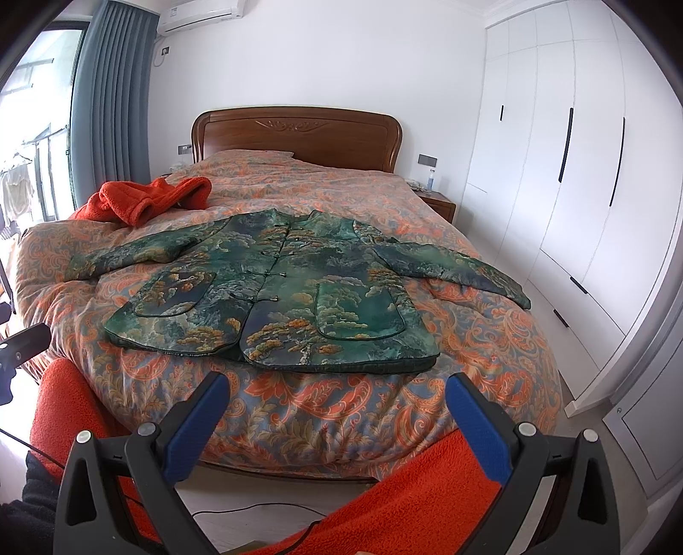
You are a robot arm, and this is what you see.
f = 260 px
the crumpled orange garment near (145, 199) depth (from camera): 27.9 inches.
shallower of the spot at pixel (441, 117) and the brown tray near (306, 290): Not in frame.
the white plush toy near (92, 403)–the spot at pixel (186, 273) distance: No white plush toy visible.
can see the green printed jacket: Yes.
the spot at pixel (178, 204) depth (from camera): 34.4 inches.
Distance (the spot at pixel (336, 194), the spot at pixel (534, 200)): 49.0 inches.
